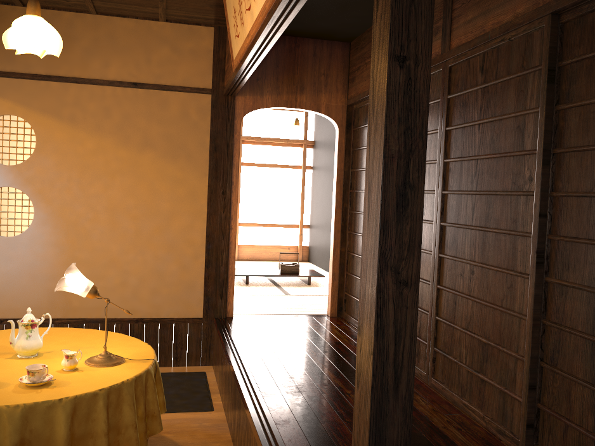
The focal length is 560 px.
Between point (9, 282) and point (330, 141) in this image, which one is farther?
point (330, 141)

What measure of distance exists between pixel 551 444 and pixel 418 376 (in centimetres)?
119

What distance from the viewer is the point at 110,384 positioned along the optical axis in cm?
254

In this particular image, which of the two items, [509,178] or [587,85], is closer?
[587,85]

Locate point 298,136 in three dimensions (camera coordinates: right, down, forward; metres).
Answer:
(0.02, -2.22, 14.33)

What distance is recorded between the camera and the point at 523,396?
2.61 m

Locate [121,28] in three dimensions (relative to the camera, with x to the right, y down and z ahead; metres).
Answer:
(-1.51, -1.66, 4.77)

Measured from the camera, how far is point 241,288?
6703 mm

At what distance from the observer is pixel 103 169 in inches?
189

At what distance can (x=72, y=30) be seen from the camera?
4.68 m

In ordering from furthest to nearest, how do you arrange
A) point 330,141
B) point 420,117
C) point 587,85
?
point 330,141, point 587,85, point 420,117

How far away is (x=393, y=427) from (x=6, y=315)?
433cm

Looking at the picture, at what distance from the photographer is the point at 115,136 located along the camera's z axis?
4.81m

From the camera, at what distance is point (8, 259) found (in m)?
4.68

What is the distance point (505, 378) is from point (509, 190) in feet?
3.02

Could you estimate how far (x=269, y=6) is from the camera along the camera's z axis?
8.77ft

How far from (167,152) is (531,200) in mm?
3245

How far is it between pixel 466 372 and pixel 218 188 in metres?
2.76

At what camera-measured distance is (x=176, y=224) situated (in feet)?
16.3

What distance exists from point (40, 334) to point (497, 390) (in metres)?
2.58

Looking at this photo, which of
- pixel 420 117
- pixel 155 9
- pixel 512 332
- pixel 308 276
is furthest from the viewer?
pixel 308 276

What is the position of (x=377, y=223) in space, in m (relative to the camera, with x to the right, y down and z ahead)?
(0.18, 0.00, 1.28)

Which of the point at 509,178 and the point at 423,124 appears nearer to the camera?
the point at 423,124
